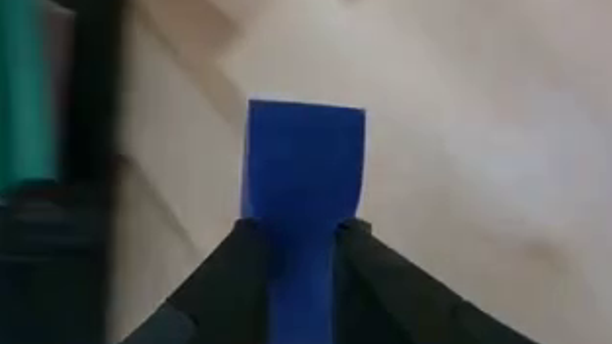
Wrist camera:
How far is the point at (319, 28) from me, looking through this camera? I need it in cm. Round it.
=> Around 20 centimeters.
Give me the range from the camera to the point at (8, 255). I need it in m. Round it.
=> Around 0.20 meters.
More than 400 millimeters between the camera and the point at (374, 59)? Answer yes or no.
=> No.
